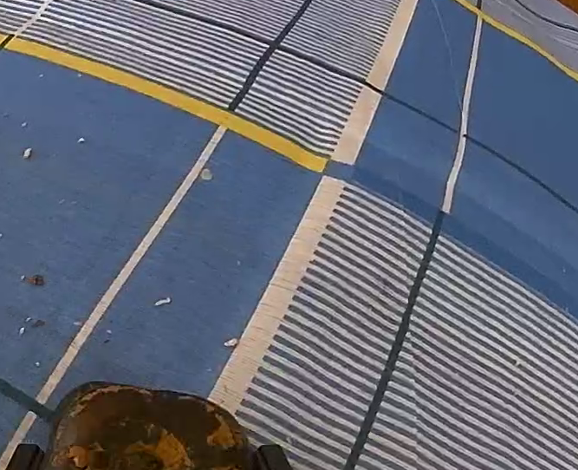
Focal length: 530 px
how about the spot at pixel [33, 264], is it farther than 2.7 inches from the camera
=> yes
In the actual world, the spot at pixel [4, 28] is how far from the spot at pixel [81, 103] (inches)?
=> 2.4 inches
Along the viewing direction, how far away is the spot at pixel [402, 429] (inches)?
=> 5.4 inches
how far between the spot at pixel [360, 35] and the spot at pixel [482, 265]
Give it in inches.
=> 4.4 inches
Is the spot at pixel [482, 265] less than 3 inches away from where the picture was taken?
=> no
